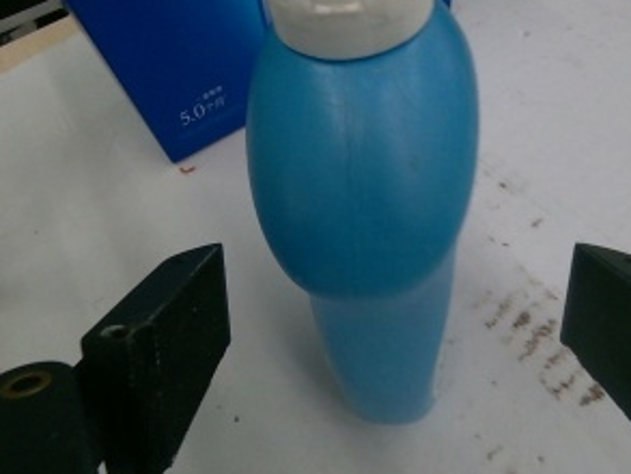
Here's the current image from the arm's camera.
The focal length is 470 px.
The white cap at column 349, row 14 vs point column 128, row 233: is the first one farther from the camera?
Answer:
no
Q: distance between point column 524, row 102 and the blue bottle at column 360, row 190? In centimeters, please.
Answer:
Estimated: 26.7 cm.
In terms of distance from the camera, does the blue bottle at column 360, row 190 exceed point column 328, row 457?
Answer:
no
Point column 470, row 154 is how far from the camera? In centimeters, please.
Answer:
Point column 470, row 154 sits about 9.8 cm away.
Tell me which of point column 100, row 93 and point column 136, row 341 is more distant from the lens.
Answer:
Point column 100, row 93, I'd say.
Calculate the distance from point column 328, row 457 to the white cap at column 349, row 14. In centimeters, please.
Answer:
approx 19.0 cm
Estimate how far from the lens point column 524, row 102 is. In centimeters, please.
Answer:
The camera is 30.7 cm from point column 524, row 102.
